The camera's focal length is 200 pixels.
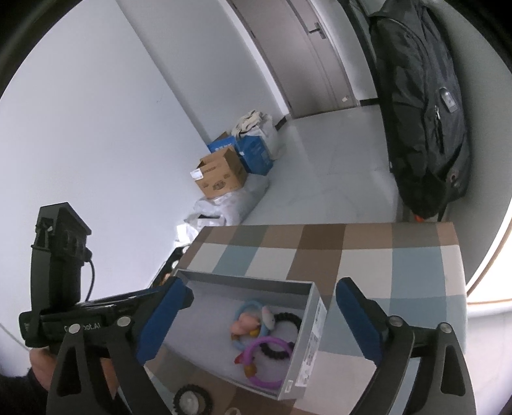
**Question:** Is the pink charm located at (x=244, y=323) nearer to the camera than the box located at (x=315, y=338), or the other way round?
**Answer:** The box

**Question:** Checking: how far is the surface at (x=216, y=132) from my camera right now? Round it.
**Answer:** About 145 centimeters

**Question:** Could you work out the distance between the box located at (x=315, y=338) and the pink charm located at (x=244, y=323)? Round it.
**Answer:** About 8 centimeters

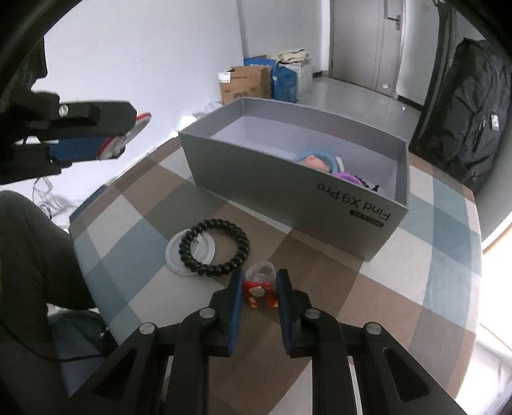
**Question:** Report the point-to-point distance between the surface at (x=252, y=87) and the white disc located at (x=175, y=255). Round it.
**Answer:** About 107 centimeters

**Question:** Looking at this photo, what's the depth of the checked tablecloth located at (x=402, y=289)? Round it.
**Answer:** About 11 centimeters

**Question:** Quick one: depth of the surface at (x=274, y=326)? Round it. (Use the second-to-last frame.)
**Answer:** About 19 centimeters

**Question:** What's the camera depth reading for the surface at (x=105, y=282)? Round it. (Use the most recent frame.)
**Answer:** About 13 centimeters

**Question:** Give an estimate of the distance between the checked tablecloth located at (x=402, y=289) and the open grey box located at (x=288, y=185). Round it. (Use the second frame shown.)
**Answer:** About 12 centimeters

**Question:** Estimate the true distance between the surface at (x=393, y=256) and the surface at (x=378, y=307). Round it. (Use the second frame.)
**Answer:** About 5 centimeters

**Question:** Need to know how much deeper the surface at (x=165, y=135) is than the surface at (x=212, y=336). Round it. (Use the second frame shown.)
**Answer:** About 91 centimeters

